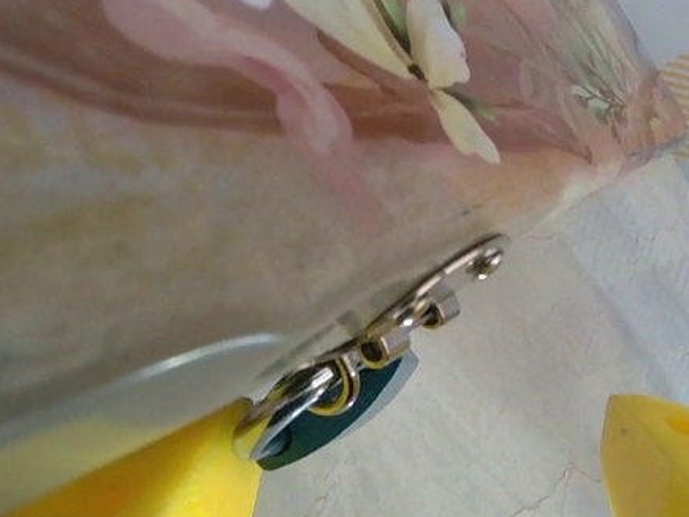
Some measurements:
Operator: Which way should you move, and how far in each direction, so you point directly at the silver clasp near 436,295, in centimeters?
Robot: 0.1 to the right; 1.8 up
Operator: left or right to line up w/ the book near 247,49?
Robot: left
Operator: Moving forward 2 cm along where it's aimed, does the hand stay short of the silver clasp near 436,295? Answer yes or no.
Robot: no
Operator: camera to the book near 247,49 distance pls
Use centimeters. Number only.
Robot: 6.9
